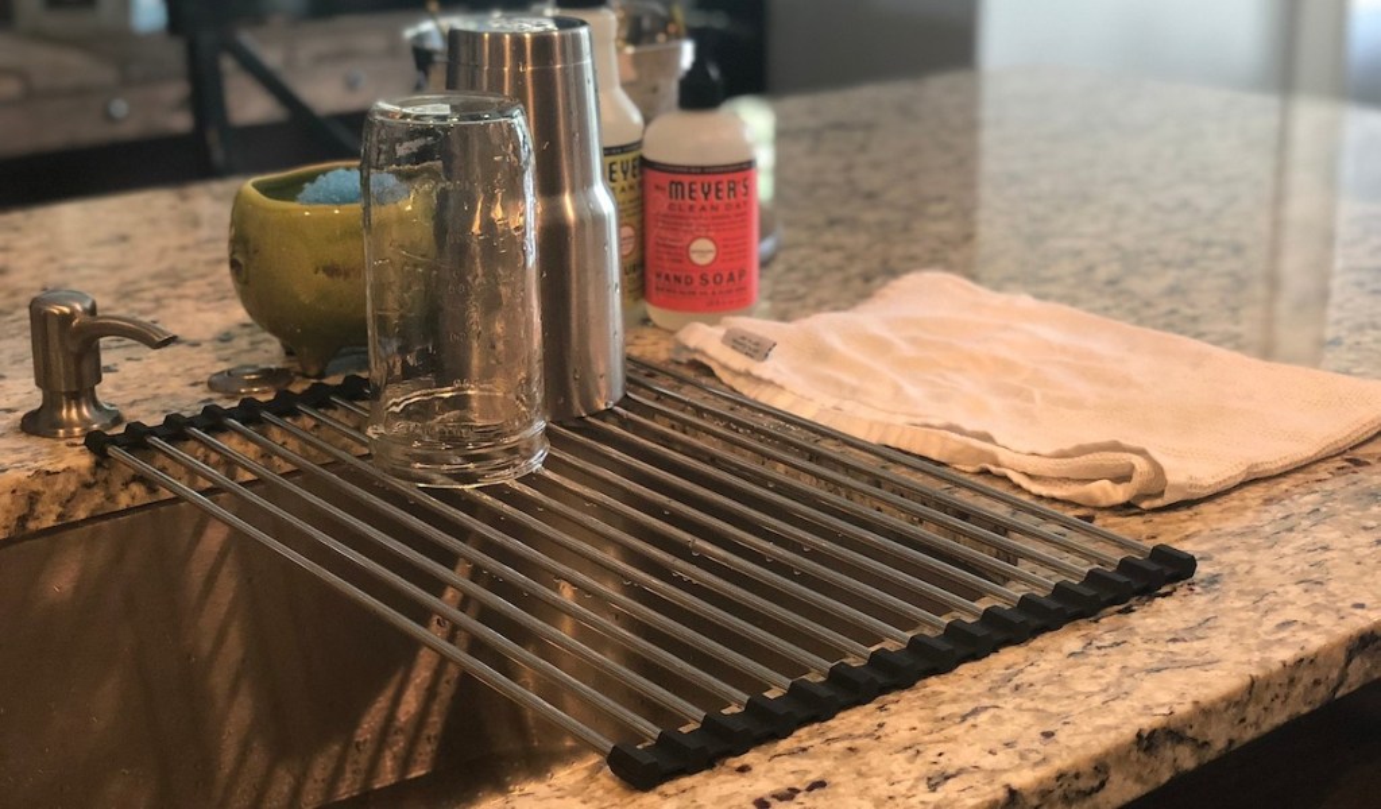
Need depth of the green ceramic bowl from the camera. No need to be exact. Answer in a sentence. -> Its depth is about 144 centimeters.
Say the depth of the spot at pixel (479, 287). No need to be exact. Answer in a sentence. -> It's roughly 134 centimeters from the lens.
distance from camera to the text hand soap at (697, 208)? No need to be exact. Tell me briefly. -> Somewhere near 151 centimeters.
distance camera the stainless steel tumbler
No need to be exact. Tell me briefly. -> Maybe 139 centimeters.
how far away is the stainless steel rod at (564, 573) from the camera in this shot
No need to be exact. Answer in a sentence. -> Its depth is about 121 centimeters.
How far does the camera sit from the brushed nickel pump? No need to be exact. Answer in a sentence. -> The depth is 140 centimeters.
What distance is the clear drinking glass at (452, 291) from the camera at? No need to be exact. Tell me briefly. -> Around 134 centimeters.
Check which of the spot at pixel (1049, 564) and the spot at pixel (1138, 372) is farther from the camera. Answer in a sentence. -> The spot at pixel (1138, 372) is further away.
